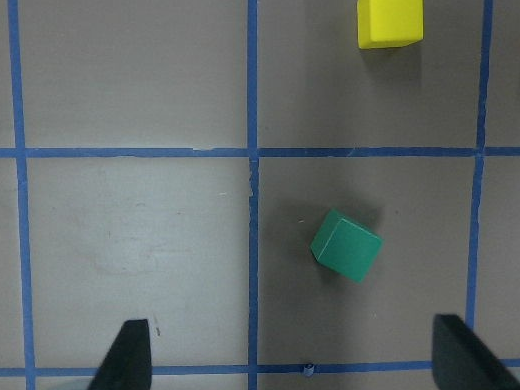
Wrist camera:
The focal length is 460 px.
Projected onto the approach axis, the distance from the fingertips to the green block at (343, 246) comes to 28.3 cm.
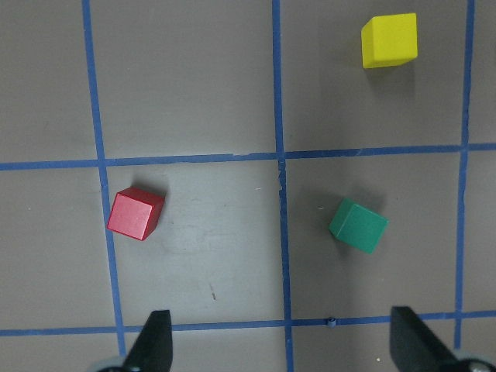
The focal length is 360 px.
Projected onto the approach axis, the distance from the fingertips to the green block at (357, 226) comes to 27.8 cm.
